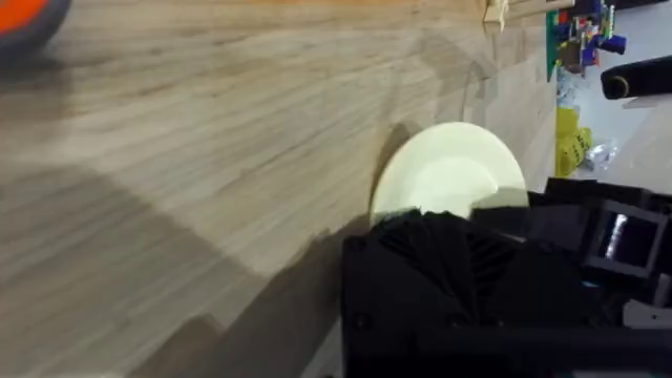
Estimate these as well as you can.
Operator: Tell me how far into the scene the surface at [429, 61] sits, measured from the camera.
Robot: The depth is 25.4 centimetres.
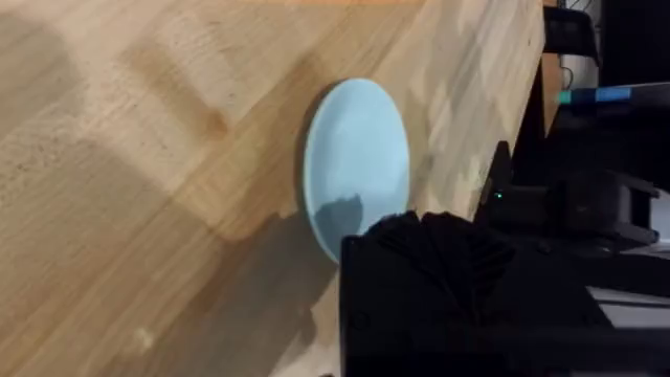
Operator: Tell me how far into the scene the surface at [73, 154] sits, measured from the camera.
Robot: The depth is 11.5 centimetres.
